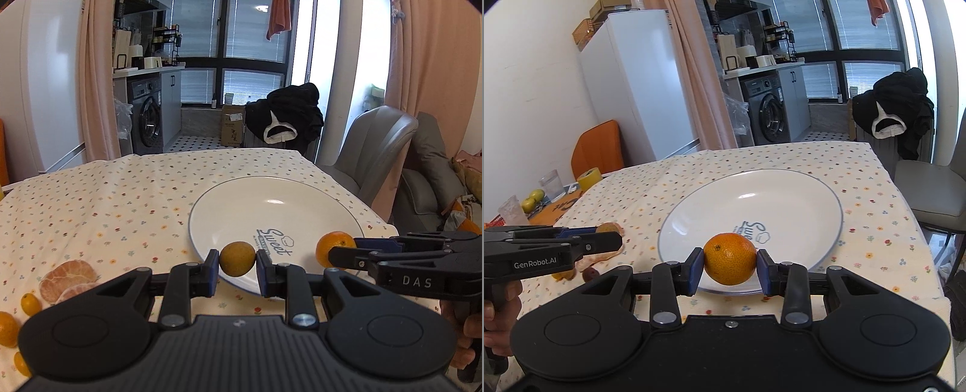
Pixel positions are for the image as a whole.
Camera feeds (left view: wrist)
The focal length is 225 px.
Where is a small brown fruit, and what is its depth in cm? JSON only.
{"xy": [237, 258], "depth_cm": 14.1}
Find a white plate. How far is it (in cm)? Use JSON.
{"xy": [271, 196], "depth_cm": 32.0}
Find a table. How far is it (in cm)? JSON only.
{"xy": [120, 193], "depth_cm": 33.2}
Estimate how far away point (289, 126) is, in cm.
110.7
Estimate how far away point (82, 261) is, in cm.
19.2
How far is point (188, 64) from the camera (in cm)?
229.9
